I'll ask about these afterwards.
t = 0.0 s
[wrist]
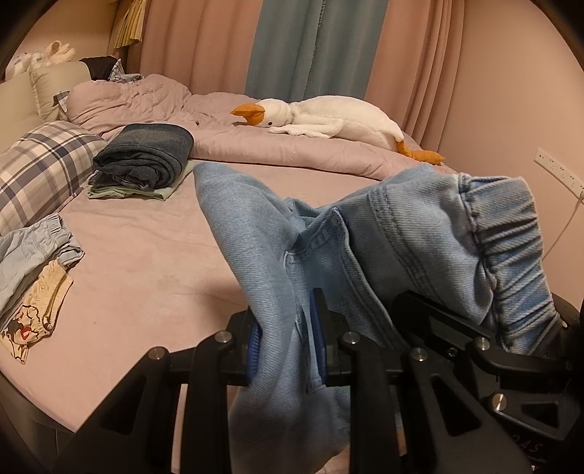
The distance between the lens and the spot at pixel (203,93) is 112 centimetres.
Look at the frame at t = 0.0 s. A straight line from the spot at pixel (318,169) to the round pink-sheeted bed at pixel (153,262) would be 52 centimetres long.
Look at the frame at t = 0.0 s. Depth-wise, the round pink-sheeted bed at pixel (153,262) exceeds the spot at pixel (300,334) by 18 centimetres.
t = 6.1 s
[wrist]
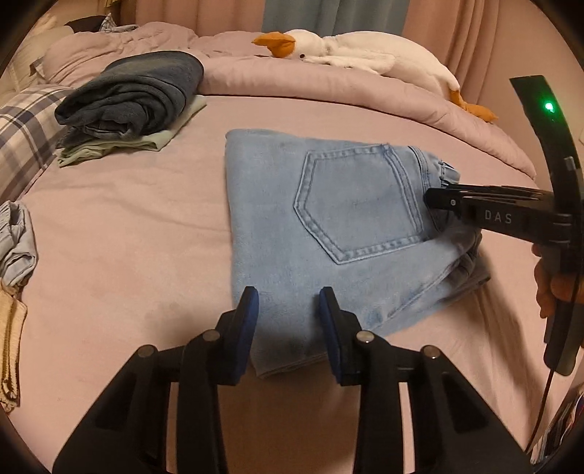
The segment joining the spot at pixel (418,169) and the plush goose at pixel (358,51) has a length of 59 centimetres.
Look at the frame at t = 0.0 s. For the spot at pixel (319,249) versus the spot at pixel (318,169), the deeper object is the spot at pixel (318,169).
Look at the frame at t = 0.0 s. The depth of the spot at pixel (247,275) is 9 centimetres.
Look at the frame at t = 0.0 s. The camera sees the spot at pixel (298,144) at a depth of 63 centimetres.
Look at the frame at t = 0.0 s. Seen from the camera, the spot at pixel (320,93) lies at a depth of 119 centimetres.
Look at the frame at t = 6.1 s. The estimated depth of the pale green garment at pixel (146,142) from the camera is 23 centimetres.
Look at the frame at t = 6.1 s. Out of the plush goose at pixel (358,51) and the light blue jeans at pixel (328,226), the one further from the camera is the plush goose.
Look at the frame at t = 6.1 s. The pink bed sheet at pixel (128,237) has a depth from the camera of 15 centimetres.
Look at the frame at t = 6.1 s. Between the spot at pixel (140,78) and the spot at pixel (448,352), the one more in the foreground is the spot at pixel (448,352).
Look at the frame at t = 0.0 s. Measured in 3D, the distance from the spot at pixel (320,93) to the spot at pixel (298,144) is 85 centimetres.
